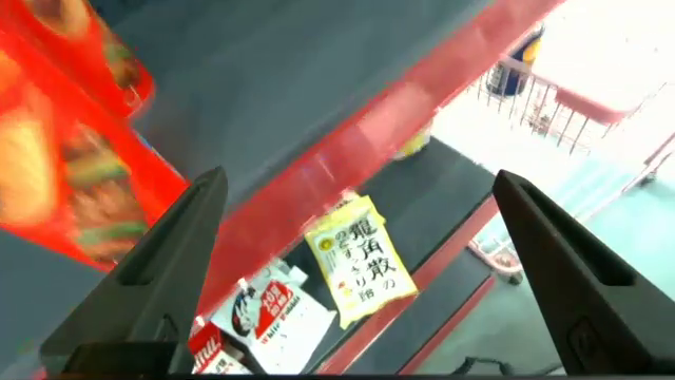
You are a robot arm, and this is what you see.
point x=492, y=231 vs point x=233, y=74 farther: point x=492, y=231
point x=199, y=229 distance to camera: 0.10 m
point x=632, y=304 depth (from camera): 0.07 m
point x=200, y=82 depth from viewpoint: 0.26 m
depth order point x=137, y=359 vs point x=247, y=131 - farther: point x=247, y=131
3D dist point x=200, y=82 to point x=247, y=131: 0.08 m
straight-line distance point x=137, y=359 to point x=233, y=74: 0.23 m
